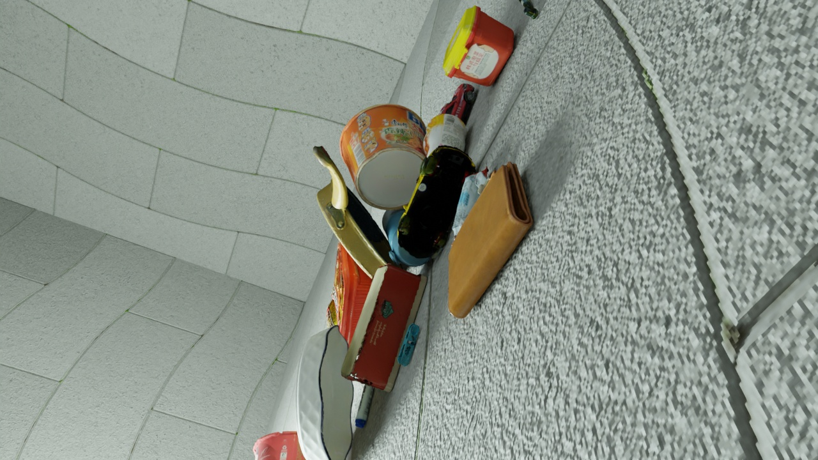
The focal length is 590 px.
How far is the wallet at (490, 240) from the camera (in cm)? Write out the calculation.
Edges: (522, 183), (449, 309)
Real size: about 14.5 cm
Size in the image = sqrt((522 - 449)^2 + (309 - 183)^2) = 146 px
Distance from the camera = focal length * real size / size in the image = 590 * 14.5 / 146 = 58.6 cm
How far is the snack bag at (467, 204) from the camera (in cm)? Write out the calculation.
Edges: (487, 168), (452, 230)
Real size: about 8.4 cm
Size in the image = sqrt((487 - 452)^2 + (230 - 168)^2) = 71 px
Distance from the camera = focal length * real size / size in the image = 590 * 8.4 / 71 = 69.8 cm
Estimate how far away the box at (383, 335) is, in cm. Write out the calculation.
Edges: (401, 269), (364, 383)
Real size: about 16.9 cm
Size in the image = sqrt((401 - 364)^2 + (383 - 269)^2) = 120 px
Distance from the camera = focal length * real size / size in the image = 590 * 16.9 / 120 = 83.1 cm
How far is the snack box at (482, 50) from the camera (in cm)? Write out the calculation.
Edges: (480, 8), (446, 76)
Real size: about 10.8 cm
Size in the image = sqrt((480 - 446)^2 + (76 - 8)^2) = 76 px
Distance from the camera = focal length * real size / size in the image = 590 * 10.8 / 76 = 83.8 cm
